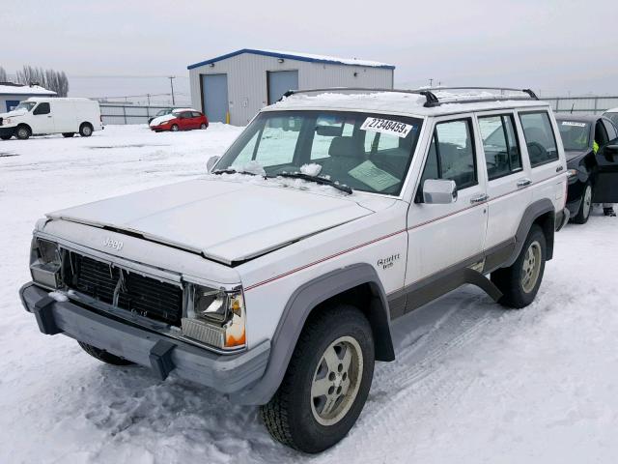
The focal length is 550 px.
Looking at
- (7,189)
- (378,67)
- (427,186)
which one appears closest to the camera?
(427,186)

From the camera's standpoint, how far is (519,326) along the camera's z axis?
4996mm

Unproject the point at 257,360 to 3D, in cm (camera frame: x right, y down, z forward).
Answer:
(-25, 62, 265)

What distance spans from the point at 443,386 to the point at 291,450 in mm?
1300

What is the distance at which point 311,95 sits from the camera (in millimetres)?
4855

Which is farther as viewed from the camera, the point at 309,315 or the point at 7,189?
the point at 7,189

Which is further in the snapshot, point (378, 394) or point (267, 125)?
point (267, 125)

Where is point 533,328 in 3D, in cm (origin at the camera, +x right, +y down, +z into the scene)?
(203, 87, 494)

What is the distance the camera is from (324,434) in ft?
10.3

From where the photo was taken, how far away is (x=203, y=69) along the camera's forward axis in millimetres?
38344

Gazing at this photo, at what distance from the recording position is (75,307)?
10.5ft

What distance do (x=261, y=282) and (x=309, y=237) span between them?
45 centimetres

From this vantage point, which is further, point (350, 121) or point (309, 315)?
point (350, 121)

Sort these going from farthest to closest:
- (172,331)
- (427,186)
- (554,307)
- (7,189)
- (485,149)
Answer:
1. (7,189)
2. (554,307)
3. (485,149)
4. (427,186)
5. (172,331)

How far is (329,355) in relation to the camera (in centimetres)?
316

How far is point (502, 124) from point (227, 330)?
339 centimetres

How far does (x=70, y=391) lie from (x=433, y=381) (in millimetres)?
2568

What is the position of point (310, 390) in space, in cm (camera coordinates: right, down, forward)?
(1, 86, 298)

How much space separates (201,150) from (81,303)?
17907mm

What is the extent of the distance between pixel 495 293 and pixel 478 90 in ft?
6.60

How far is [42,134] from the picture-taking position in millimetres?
26234

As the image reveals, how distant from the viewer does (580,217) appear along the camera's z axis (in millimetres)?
8820

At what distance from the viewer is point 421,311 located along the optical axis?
534 centimetres
